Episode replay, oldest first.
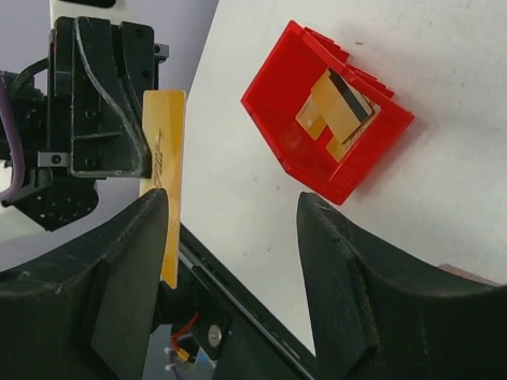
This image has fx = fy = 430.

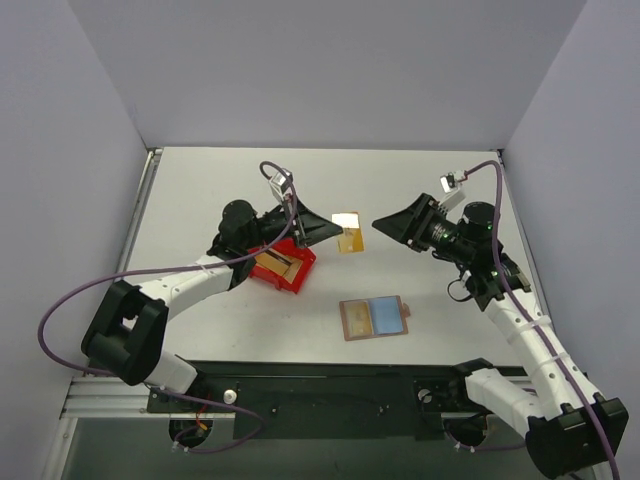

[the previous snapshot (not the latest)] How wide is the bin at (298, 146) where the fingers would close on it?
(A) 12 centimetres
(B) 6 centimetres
A
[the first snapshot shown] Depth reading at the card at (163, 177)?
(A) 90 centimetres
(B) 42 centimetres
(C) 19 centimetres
C
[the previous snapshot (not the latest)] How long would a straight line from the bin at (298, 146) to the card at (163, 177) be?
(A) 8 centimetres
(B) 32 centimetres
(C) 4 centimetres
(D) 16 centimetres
B
